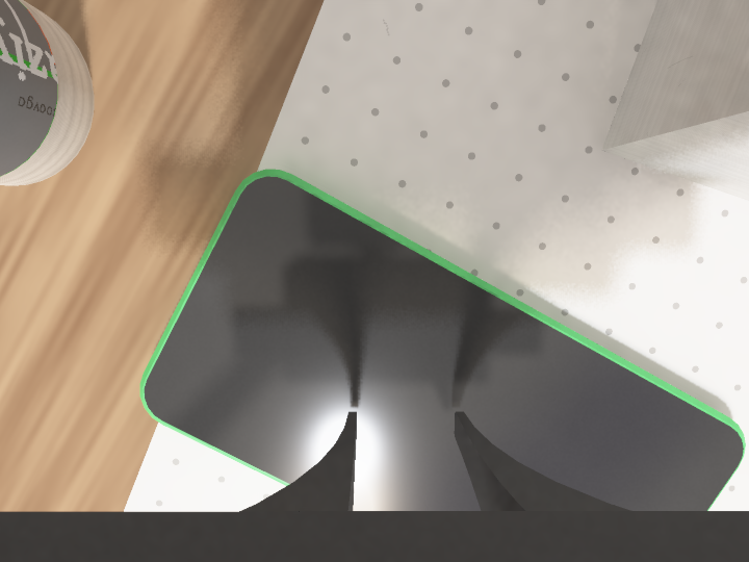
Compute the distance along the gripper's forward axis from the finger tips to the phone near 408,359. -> 0.7 centimetres
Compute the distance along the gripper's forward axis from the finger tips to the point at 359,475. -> 0.8 centimetres
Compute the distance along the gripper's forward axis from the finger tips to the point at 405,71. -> 1.3 centimetres
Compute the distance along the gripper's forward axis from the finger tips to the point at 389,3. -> 1.3 centimetres
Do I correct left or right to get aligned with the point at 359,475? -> Left
